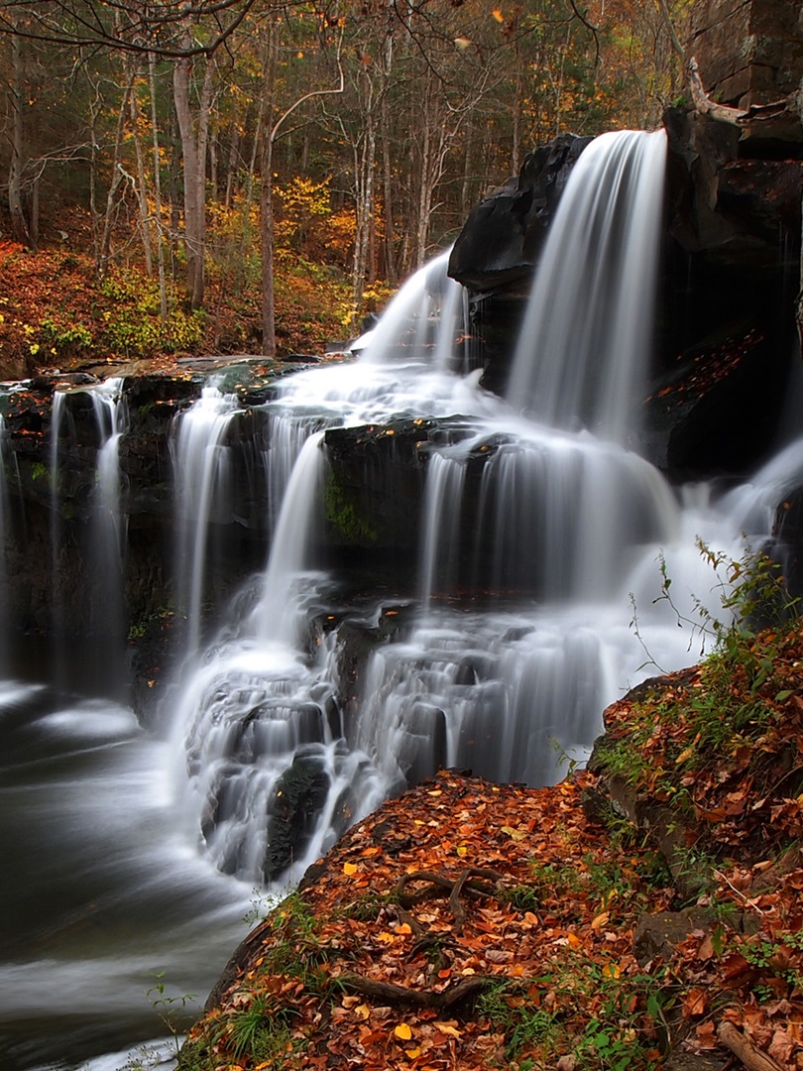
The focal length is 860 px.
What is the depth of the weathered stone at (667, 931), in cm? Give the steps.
Endpoints: (633, 943), (710, 916)
True size ≈ 33.0 cm
Size in pixels = sqrt((710 - 633)^2 + (943 - 916)^2) = 82 px
Depth = focal length * true size / size in pixels = 860 * 33.0 / 82 = 346.1 cm
